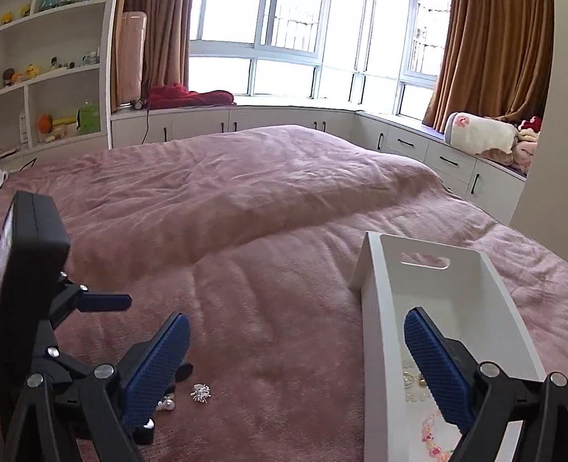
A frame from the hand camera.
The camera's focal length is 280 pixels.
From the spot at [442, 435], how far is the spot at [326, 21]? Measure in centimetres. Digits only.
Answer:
294.4
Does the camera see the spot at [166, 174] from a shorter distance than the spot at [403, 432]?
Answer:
no
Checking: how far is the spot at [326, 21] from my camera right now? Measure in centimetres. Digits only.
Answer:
210.6
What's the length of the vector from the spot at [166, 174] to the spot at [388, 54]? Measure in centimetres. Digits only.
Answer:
264.1
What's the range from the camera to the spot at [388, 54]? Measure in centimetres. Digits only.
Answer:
227.9
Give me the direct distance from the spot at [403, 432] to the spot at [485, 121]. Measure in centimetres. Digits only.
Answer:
171.8
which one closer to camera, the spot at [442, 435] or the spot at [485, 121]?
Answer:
spot at [442, 435]
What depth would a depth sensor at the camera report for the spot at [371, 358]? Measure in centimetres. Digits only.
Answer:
25.3
